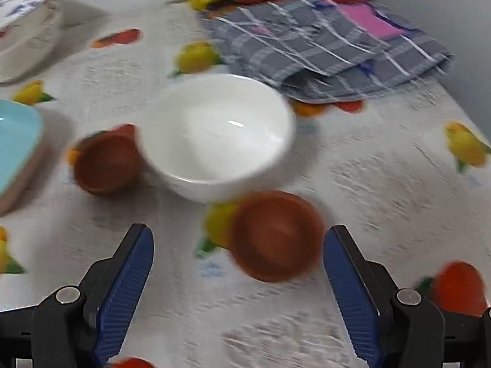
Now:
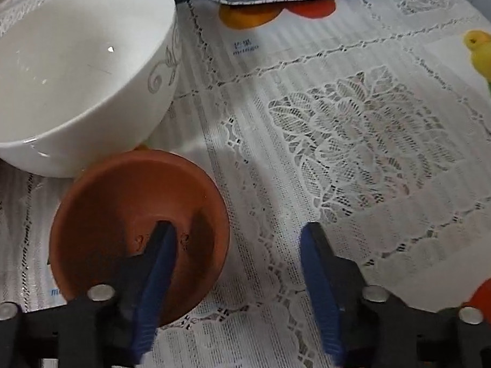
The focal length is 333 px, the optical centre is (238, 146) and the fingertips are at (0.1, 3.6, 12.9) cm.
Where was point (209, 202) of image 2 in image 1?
[313, 223]
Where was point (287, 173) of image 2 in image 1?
[340, 207]
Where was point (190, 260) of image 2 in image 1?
[298, 252]
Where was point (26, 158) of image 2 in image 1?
[200, 191]
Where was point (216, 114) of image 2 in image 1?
[297, 172]
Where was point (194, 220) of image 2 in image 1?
[302, 231]
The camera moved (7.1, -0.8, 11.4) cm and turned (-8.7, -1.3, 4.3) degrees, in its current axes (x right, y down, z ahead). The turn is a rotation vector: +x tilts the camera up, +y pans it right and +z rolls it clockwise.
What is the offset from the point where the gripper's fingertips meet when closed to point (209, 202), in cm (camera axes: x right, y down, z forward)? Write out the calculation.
In image 1: (313, 223)
Lens distortion: small
Corrected for the turn = (313, 223) rotated by (8.7, 1.3, -4.3) degrees = (323, 166)
Disparity in x = 323 - 209 = 114 px
Pixels from centre = 323 - 238 = 85 px
Depth = (focal length · move right - pixels from centre · move ahead) / disparity = (333 · 7.1 - 85 · 11.4) / 114 = (2364.3 - 969) / 114 = 1395.3 / 114 = 12.2 cm
Right of the camera = (x - centre x) · depth / focal length = (209 - 238) · 12.2 / 333 = -1.1 cm
Down from the camera = (y - centre y) · depth / focal length = (202 - 146) · 12.2 / 333 = 2.1 cm
Offset = (right, down, depth) - fingertips = (-1.1, 2.1, 12.2) - (0.1, 3.6, 12.9) = (-1.2, -1.5, -0.7) cm
Between the fingers? maybe
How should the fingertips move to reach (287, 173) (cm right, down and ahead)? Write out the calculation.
In image 1: (340, 207)
Lens distortion: too large to triangulate
Estimated depth ≈ 15.0 cm
Right of the camera = (x - centre x) · depth / focal length = (287 - 238) · 15.0 / 333 = 2.2 cm
Down from the camera = (y - centre y) · depth / focal length = (173 - 146) · 15.0 / 333 = 1.2 cm
Offset = (right, down, depth) - fingertips = (2.2, 1.2, 15.0) - (0.1, 3.6, 12.9) = (2.1, -2.4, 2.1) cm
Between the fingers? no
